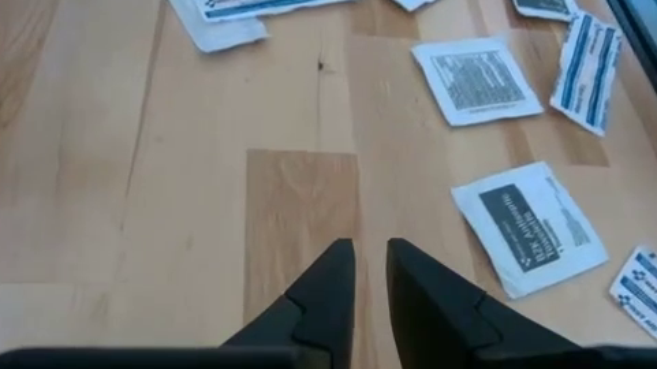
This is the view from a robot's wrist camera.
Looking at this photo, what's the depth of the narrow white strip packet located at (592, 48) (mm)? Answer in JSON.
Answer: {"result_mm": 256}
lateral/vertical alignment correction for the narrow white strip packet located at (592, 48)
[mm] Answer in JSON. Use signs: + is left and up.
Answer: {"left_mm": -141, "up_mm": 43}
